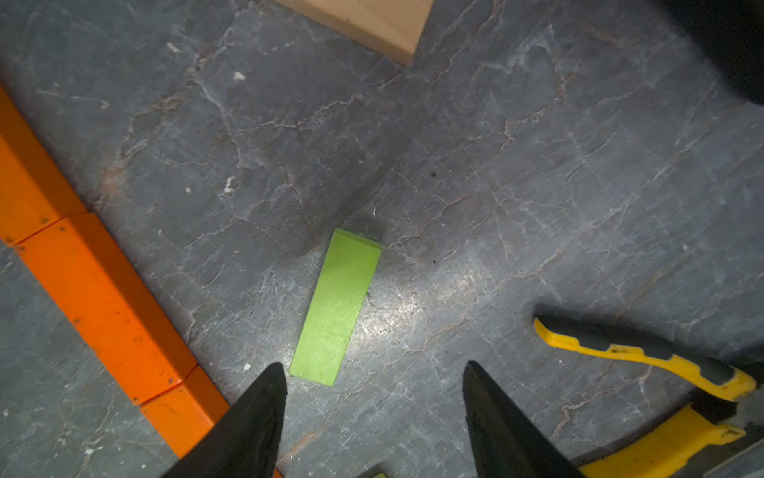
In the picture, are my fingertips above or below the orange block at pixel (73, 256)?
The fingertips appear below the orange block at pixel (73, 256) in the picture.
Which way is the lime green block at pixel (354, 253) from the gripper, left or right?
The lateral correction needed for the lime green block at pixel (354, 253) is to the left.
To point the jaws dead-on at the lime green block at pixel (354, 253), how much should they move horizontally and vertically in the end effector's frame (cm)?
Aligning the claw with the lime green block at pixel (354, 253) in the end effector's frame takes 1.1 centimetres left and 2.1 centimetres up.
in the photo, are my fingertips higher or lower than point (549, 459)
The fingertips are higher in the photo.
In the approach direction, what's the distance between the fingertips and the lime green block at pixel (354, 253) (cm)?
The fingertips would draw even with the lime green block at pixel (354, 253) after a forward move of 4.9 centimetres.
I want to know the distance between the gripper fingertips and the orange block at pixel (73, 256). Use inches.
The gap between the jaw tips and the orange block at pixel (73, 256) is about 5.9 inches.
